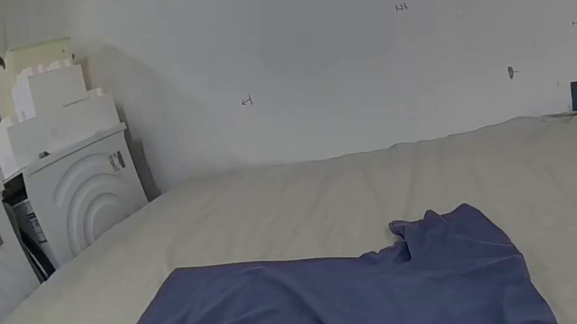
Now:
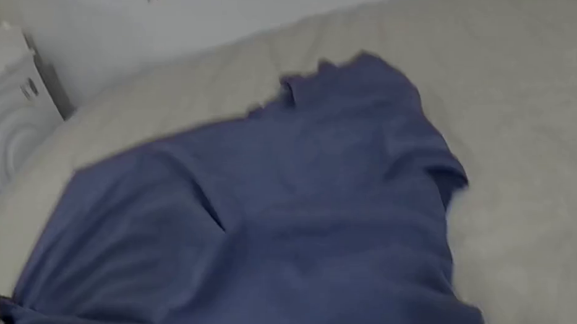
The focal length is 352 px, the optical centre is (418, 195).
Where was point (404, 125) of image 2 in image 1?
[517, 295]
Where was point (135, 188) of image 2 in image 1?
[251, 312]
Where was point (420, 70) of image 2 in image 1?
[520, 229]
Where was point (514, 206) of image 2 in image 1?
out of view
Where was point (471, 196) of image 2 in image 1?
out of view
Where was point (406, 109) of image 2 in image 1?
[516, 277]
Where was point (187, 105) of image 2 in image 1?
[292, 229]
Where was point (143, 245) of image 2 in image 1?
out of view
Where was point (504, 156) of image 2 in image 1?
out of view
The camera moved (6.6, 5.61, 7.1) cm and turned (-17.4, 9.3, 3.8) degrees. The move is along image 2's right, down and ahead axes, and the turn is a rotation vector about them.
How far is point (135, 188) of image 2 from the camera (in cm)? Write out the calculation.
In image 1: (251, 312)
Lens distortion: too large to triangulate
Depth ~ 35.9 cm
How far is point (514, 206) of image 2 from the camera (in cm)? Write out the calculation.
In image 1: out of view, so can't triangulate
Depth ~ 27.3 cm
